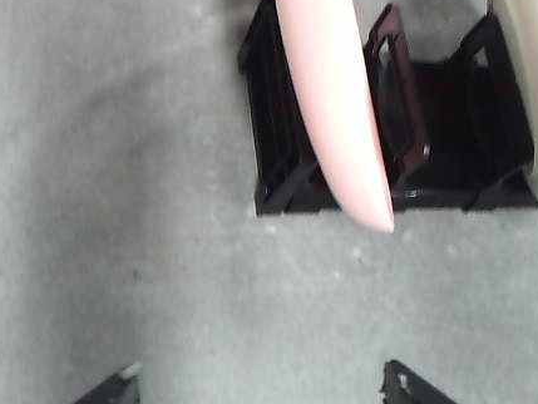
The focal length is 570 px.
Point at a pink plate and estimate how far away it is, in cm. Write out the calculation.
Position in the image: (329, 82)
Edge pixels: (295, 94), (367, 79)
Apparent span = √((367 − 295)² + (94 − 79)²) = 74 px
Real span ≈ 3.1 cm
Depth = focal length × real span / apparent span = 570 × 3.1 / 74 = 23.9 cm
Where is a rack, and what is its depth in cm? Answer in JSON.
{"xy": [285, 131], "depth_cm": 31.9}
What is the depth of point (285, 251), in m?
0.362
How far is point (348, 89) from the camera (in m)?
0.234
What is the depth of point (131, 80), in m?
0.367
